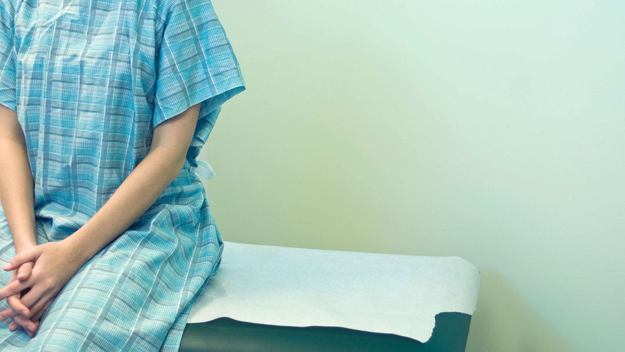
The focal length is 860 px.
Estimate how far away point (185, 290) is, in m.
1.97
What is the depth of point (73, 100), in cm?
200.4
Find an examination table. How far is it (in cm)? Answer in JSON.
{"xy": [333, 301], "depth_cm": 205.2}
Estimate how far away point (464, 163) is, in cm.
267.1
